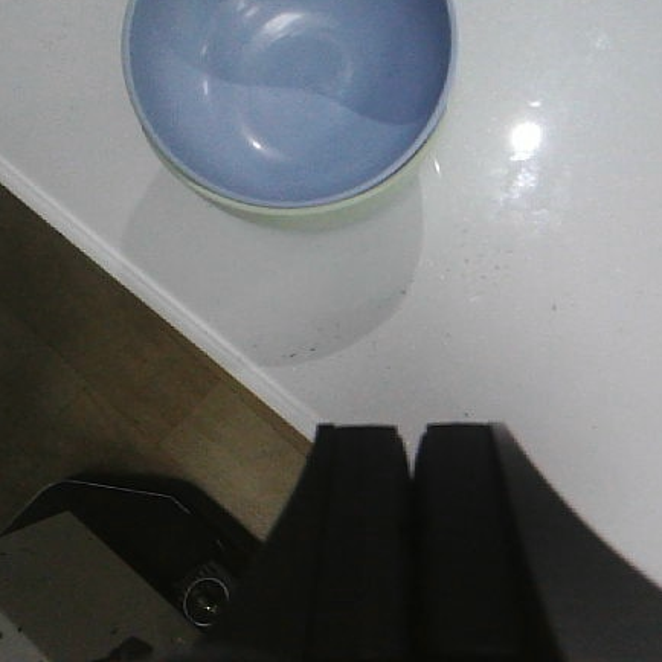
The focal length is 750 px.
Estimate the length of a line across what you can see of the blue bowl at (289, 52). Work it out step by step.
True size ≈ 13.2 cm
Edge pixels: (124, 70), (450, 70)
Size in pixels = 450 - 124 = 326 px
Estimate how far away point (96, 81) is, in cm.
39.0
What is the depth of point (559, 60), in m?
0.39
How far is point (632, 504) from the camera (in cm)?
31.2
